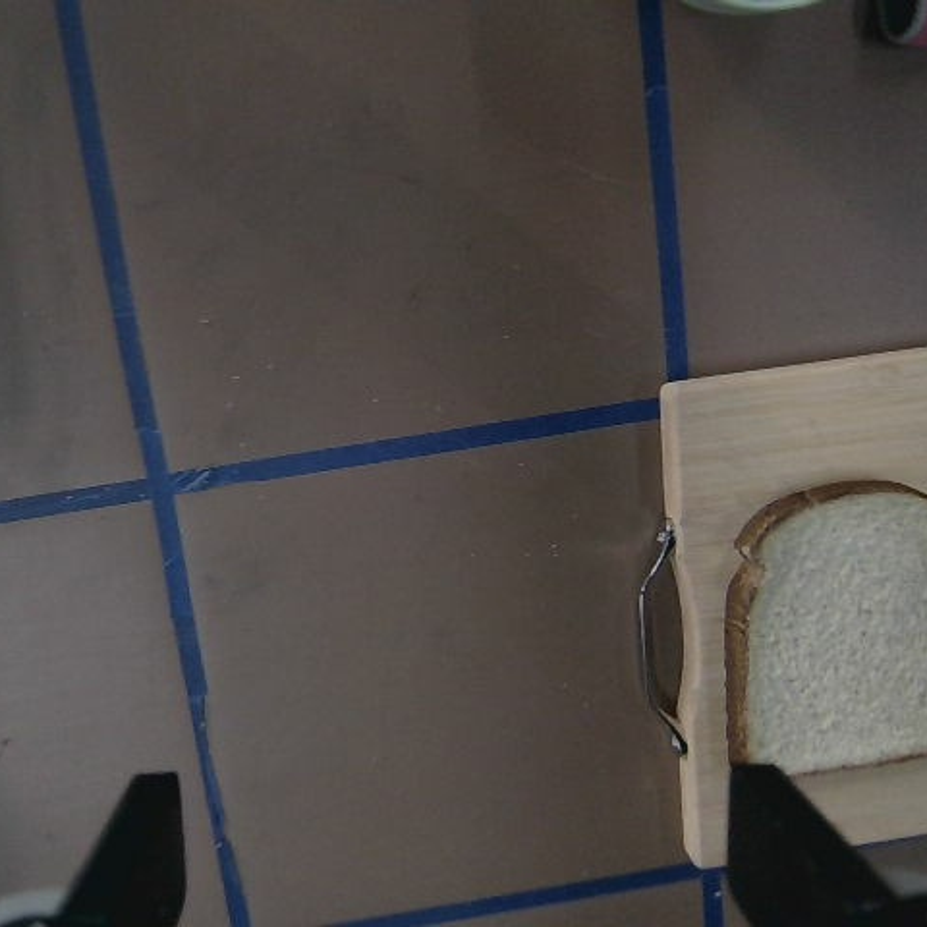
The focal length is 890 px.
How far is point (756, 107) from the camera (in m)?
0.38
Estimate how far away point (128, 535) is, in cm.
40.1
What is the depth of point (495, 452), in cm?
40.3
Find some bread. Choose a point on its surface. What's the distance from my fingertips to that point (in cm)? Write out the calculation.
Where the fingertips would meet: pixel (450, 793), depth ≈ 16.0 cm
Bread: pixel (844, 597), depth ≈ 40.1 cm
Ahead = object depth − fingertip depth = 40.1 − 16.0 = 24.1 cm
Right of the fingertips ≈ 19.4 cm
Down from the fingertips ≈ 0.3 cm
Straight-line distance = √(ahead² + right² + down²) = √(24.1² + 19.4² + 0.3²) = 30.9 cm
